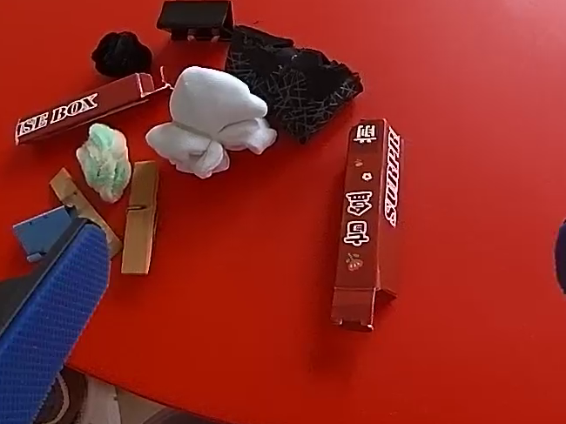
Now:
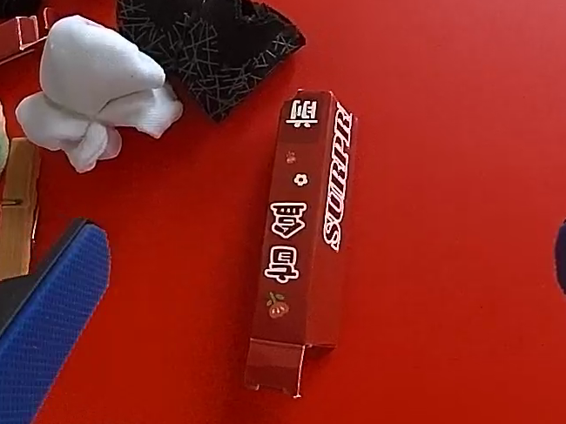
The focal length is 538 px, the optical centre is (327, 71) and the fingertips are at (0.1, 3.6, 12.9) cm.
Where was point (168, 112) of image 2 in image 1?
[268, 135]
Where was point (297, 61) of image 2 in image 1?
[356, 102]
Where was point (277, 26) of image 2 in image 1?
[345, 74]
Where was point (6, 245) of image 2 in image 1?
[133, 240]
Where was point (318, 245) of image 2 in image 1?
[382, 222]
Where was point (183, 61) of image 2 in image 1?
[278, 99]
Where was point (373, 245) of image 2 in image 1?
[421, 229]
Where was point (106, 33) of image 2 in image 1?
[227, 76]
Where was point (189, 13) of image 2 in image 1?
[282, 65]
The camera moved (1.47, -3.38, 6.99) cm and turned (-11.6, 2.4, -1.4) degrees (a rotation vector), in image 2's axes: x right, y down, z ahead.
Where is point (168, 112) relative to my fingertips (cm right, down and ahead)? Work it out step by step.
Same point in image 1: (268, 135)
Lens distortion: small
Corrected for the turn = (268, 135) rotated by (11.6, -2.4, 1.4) degrees = (245, 24)
Disparity in y = 24 - 112 = -88 px
Pixels from centre = 24 - 71 = -47 px
Depth = (focal length × move down - pixels from centre × move ahead) / disparity = (538 × (-3.38) - (-47) × 6.99) / (-88) = (-1818.44 - (-328.53)) / (-88) = -1489.91 / (-88) = 16.9 cm
Right of the camera ≈ -5.2 cm
Down from the camera ≈ 1.3 cm
Offset = (right, down, depth) - fingertips = (-5.2, 1.3, 16.9) - (0.1, 3.6, 12.9) = (-5.3, -2.3, 4.0) cm
Would the fingertips close on that exact spot? no
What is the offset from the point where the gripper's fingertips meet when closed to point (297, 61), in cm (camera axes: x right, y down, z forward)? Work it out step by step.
Same point in image 1: (356, 102)
Lens distortion: small
Corrected for the turn = (356, 102) rotated by (11.6, -2.4, 1.4) degrees = (334, -7)
Disparity in y = -7 - 61 = -68 px
Pixels from centre = -7 - 71 = -78 px
Depth = (focal length × move down - pixels from centre × move ahead) / disparity = (538 × (-3.38) - (-78) × 6.99) / (-68) = (-1818.44 - (-545.22)) / (-68) = -1273.22 / (-68) = 18.7 cm
Right of the camera = (x - centre x) × depth / focal length = (297 - 327) × 18.7 / 538 = -1.0 cm
Down from the camera = (y - centre y) × depth / focal length = (61 - 71) × 18.7 / 538 = -0.3 cm
Offset = (right, down, depth) - fingertips = (-1.0, -0.3, 18.7) - (0.1, 3.6, 12.9) = (-1.1, -3.9, 5.8) cm
Would the fingertips close on that exact spot? no
